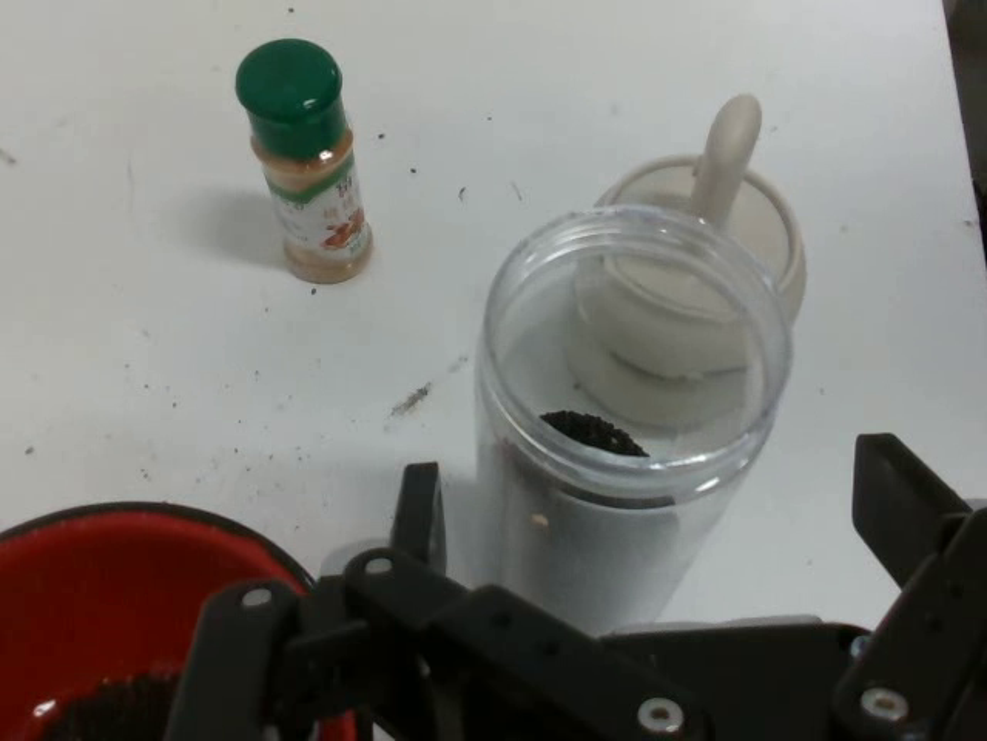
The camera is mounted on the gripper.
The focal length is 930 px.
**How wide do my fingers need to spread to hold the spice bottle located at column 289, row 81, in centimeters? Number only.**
3.3

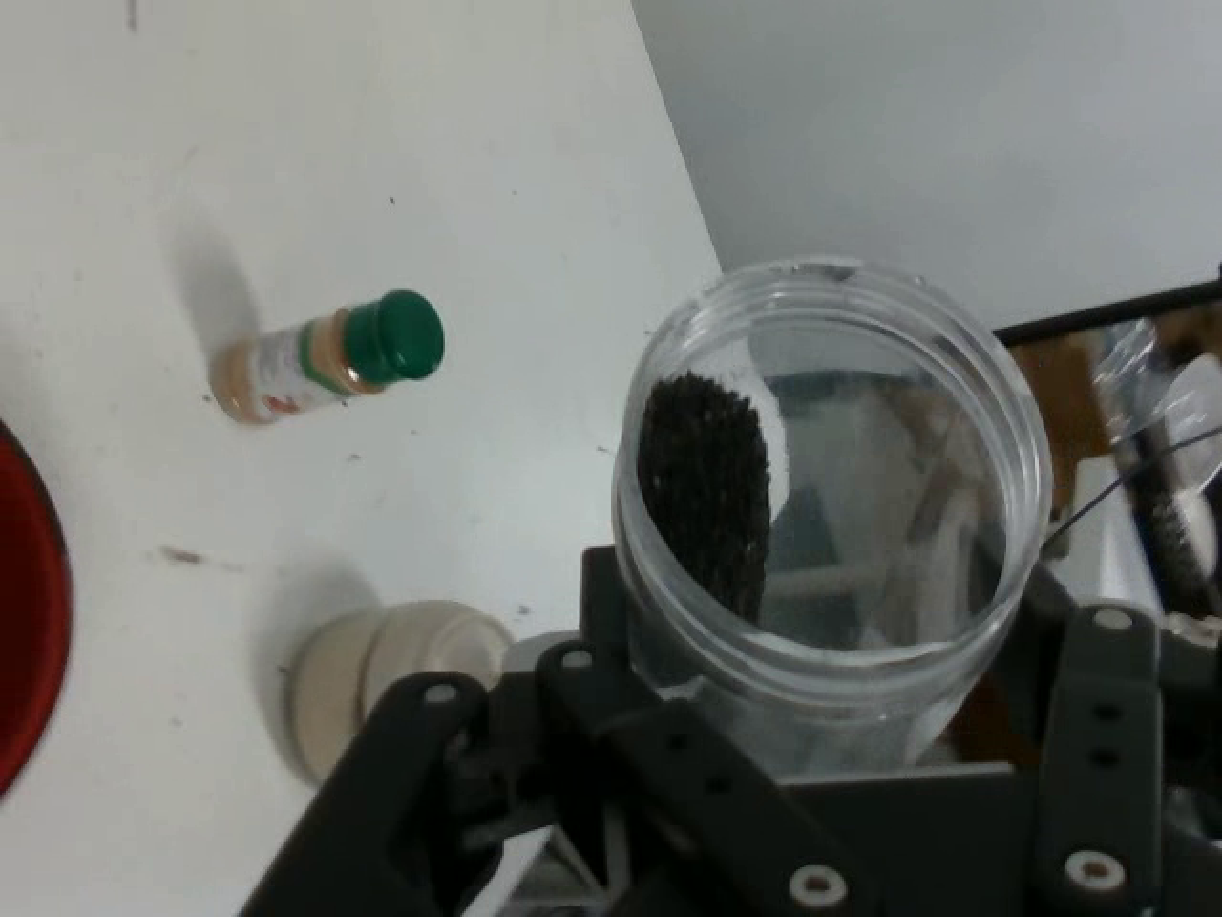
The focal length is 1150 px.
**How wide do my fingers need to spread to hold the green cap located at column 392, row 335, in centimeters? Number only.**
4.0

